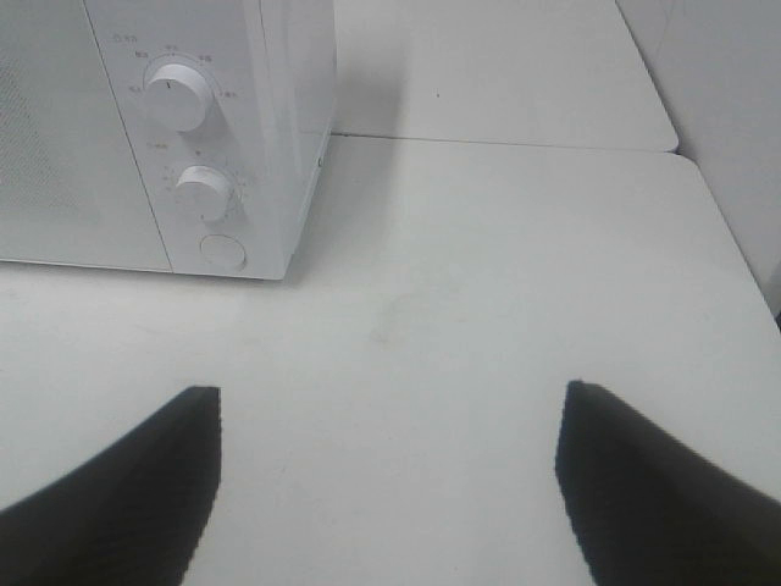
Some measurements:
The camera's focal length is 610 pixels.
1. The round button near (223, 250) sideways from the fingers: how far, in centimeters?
left: 12.1
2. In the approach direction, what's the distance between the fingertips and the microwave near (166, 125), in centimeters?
28.2
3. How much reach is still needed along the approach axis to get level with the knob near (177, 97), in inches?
10.8
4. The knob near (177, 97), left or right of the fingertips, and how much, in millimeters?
left: 120
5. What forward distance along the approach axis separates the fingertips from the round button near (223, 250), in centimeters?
34.3
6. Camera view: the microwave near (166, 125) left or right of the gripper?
left
